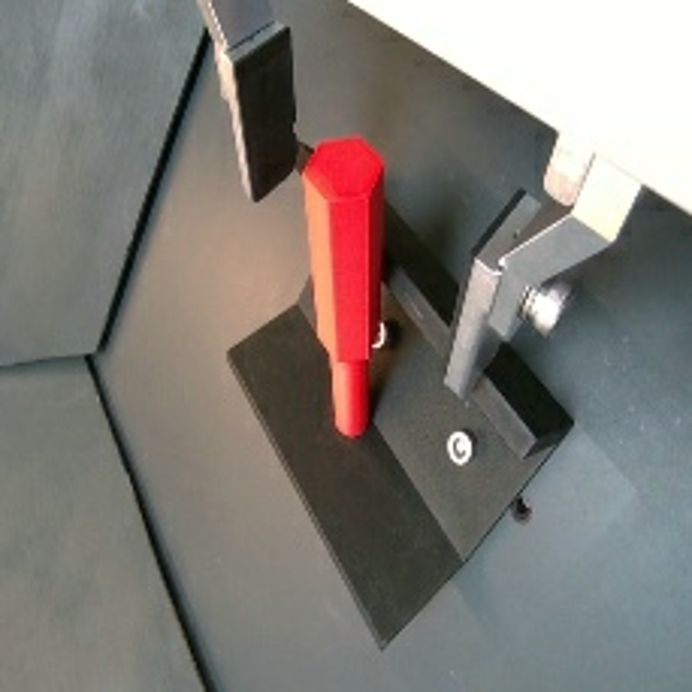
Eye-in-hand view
Estimate the distance between the camera and the fixture located at 409,488. Give it in centimetres. Roughly is fine.
20 cm
For the spot at 22,173 and the spot at 346,530, how much farther from the camera is the first in centimetres? Roughly is fine.
13 cm
How far back from the lens is the spot at 491,542 in centimetres? Roughly is fine.
18 cm
